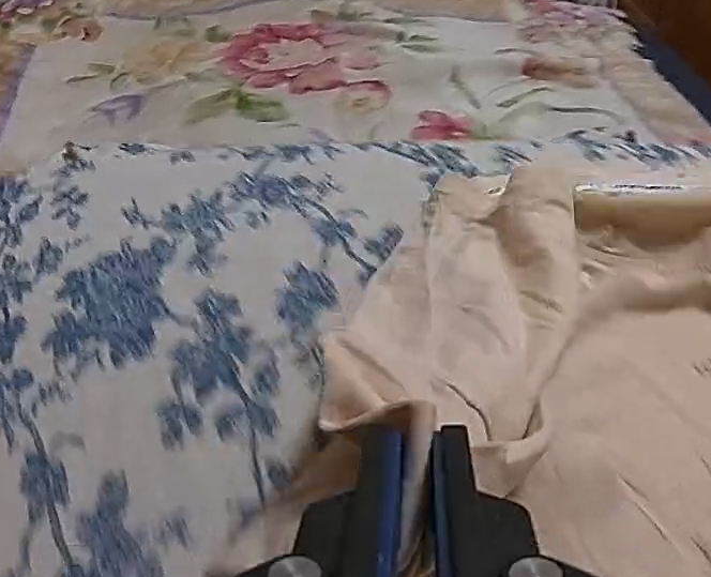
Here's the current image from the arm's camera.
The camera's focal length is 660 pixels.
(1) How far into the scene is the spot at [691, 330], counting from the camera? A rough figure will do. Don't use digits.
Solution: twenty-six centimetres
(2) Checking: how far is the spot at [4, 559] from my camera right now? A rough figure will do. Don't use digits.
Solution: seventeen centimetres
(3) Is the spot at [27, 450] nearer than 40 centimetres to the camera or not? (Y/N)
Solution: Y
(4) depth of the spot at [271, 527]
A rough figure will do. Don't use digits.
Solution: eighteen centimetres
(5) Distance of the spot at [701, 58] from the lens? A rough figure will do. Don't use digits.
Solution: one hundred seventy-two centimetres
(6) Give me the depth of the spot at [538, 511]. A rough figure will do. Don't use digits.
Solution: nineteen centimetres
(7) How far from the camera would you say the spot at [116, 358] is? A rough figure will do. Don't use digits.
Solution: twenty-two centimetres
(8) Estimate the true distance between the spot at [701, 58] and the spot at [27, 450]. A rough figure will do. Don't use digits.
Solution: two hundred six centimetres
